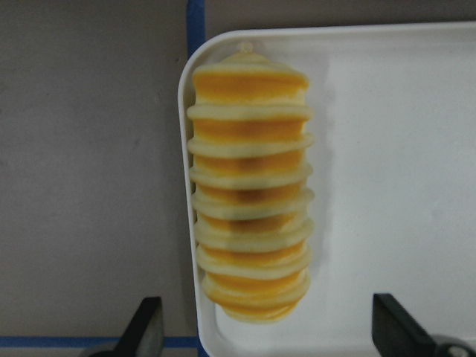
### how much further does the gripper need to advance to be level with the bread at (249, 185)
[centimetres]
1.2 cm

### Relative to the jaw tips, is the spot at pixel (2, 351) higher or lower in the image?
lower

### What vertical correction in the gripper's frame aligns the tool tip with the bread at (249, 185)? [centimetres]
5.3 cm up

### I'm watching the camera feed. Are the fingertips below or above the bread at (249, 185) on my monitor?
below

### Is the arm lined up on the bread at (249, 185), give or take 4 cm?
no

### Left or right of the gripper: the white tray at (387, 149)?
right

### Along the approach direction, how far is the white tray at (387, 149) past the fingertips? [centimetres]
5.3 cm

